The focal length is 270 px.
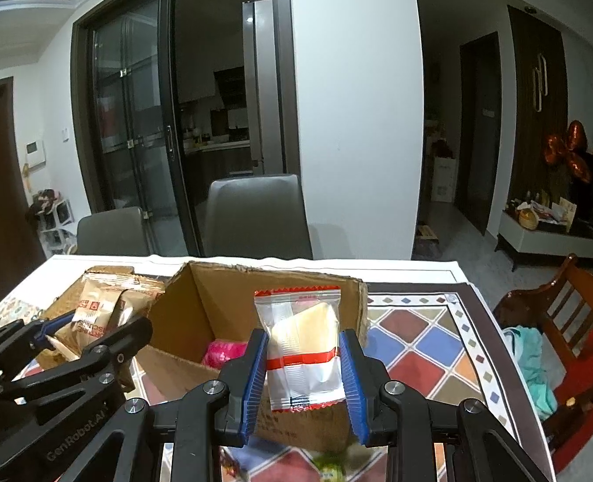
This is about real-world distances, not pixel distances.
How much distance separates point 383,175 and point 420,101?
0.422m

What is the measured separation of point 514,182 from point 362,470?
2.472m

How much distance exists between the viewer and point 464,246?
2.117 metres

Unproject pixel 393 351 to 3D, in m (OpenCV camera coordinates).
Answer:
(0.147, 0.166, 0.369)

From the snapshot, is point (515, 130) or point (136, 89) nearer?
point (136, 89)

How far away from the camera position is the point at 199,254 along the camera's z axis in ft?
5.787

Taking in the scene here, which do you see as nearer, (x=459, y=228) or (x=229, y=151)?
(x=459, y=228)

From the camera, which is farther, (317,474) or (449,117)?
(449,117)

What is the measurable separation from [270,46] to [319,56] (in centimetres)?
33.5

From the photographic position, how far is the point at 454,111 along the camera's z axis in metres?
2.690

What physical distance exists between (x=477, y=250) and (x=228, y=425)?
2574 millimetres

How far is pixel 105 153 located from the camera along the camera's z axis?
1.519 metres

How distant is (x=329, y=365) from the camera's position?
111 millimetres

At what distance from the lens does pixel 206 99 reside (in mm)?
3257

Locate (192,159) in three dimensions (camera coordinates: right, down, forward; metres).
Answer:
(-1.365, -1.088, 3.301)

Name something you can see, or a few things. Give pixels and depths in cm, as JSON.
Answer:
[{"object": "green wrapped candy", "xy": [330, 479], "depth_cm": 19.8}]

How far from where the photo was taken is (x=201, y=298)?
0.369m

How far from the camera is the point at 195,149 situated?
10.749ft
